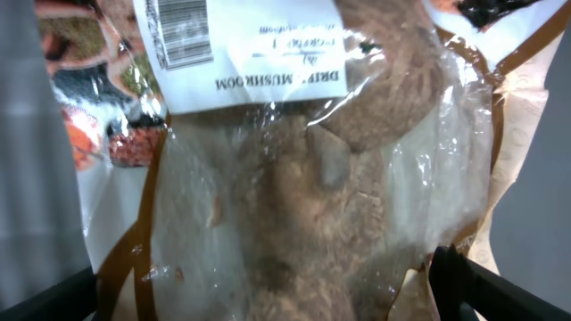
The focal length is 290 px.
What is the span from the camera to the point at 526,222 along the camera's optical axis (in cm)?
13.8

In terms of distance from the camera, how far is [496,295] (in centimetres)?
6.6

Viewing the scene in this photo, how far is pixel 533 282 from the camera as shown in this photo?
0.139 meters

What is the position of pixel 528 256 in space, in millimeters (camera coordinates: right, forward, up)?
(117, 139, -46)

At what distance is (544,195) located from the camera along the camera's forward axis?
5.49 inches

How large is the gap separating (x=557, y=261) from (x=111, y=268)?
19.3cm

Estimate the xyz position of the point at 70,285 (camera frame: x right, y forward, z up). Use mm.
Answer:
(-52, 69, -30)

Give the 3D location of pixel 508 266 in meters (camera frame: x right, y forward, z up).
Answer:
(0.107, 0.138, -0.050)

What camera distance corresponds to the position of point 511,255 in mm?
138

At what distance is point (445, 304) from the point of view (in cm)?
8.6

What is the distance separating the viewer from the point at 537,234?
0.139m

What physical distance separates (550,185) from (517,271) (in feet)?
0.149

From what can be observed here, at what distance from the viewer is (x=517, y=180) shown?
137 mm

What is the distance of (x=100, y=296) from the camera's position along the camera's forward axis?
0.077 metres
